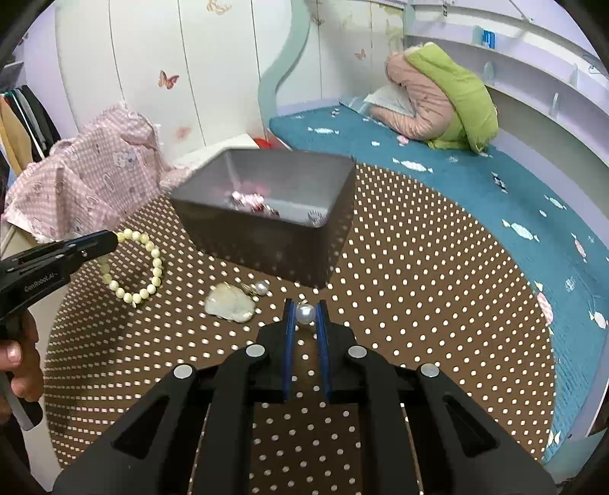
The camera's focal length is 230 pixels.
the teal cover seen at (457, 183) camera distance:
0.741 m
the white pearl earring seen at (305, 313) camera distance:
0.124 m
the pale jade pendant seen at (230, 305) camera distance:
0.172 m
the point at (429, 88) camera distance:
0.793 m
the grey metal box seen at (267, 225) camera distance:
0.150 m
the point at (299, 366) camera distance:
0.145 m
